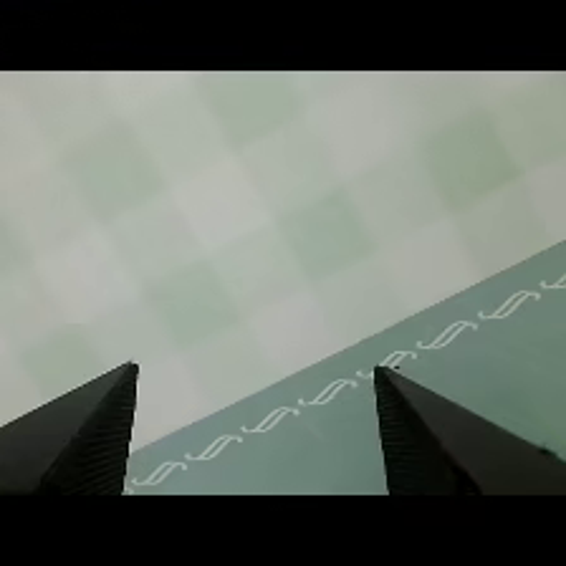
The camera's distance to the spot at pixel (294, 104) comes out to 29.2 cm.
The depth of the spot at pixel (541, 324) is 31.6 cm.
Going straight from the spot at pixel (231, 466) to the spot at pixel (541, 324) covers 18.2 cm.
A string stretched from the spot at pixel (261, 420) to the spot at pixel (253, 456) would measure 2.2 cm.
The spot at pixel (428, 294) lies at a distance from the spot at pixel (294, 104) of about 11.7 cm.
